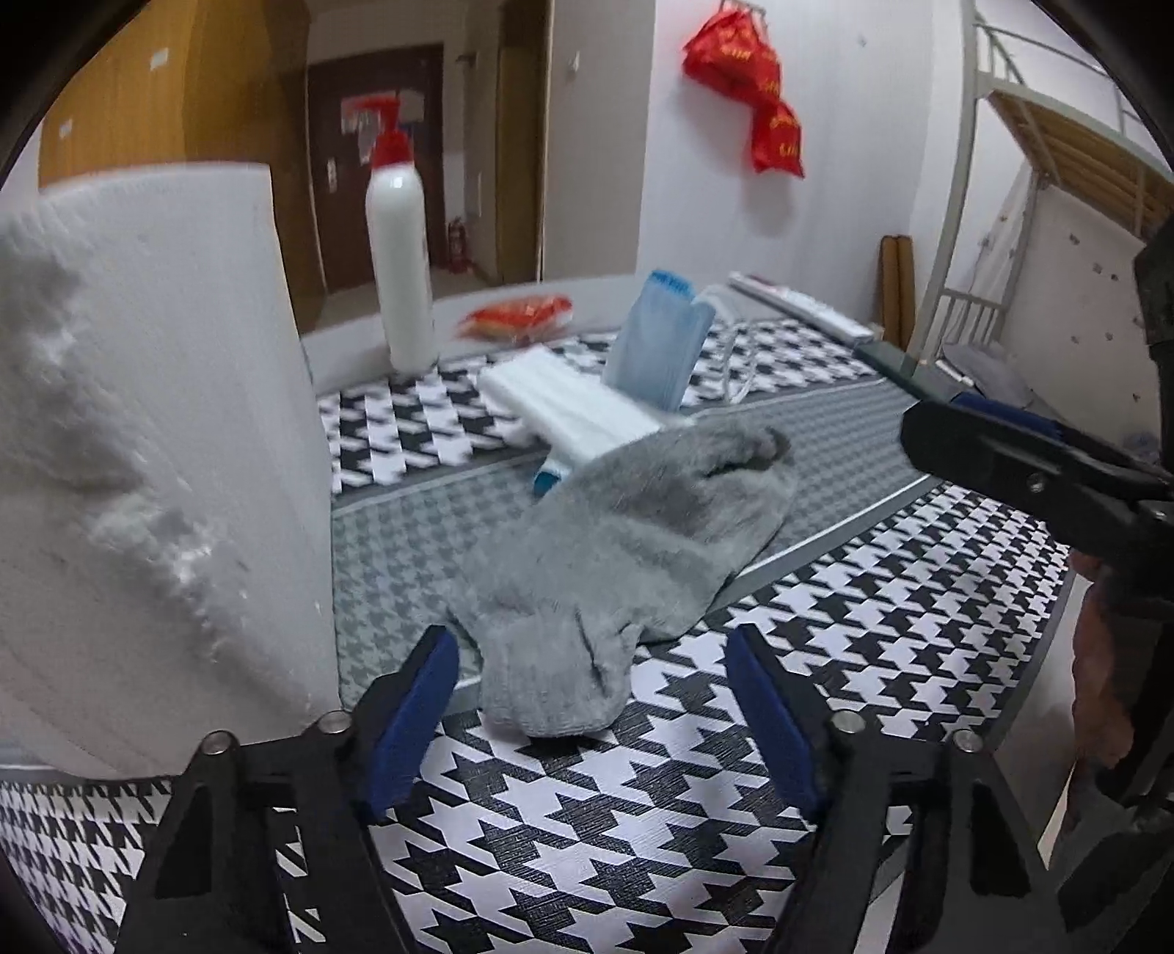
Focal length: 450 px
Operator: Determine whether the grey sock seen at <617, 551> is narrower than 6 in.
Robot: yes
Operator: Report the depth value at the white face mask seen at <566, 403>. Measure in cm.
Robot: 19.7 cm
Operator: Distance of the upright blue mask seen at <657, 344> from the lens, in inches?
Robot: 8.1 in
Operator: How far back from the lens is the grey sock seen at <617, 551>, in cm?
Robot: 17.6 cm
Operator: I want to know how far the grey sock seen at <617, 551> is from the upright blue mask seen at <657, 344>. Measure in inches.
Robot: 4.1 in
